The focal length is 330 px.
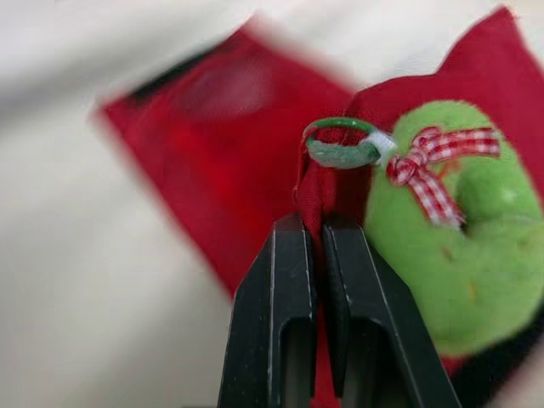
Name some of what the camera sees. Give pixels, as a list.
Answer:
- green ring (338, 148)

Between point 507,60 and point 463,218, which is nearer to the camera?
point 463,218

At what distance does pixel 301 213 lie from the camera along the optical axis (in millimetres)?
86

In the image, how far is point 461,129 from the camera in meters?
0.087

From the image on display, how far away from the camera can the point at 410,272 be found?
0.072m

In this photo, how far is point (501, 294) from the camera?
0.226 ft

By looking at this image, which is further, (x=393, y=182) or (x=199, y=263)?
(x=199, y=263)

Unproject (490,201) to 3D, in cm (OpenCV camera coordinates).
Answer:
(5.3, 0.0, 7.9)

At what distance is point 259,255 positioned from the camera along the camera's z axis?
0.071 metres

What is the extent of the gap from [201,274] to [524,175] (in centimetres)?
16.6

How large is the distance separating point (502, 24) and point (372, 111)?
99 millimetres

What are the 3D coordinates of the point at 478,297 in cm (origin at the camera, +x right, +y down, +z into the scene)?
(4.3, 2.0, 6.9)

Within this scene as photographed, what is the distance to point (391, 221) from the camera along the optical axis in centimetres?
7.7

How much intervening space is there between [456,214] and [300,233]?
0.036 m

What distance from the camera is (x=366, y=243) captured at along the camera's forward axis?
0.244ft

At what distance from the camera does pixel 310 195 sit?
0.087m

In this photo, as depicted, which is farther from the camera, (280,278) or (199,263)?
(199,263)

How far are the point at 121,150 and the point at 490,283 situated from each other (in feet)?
0.879
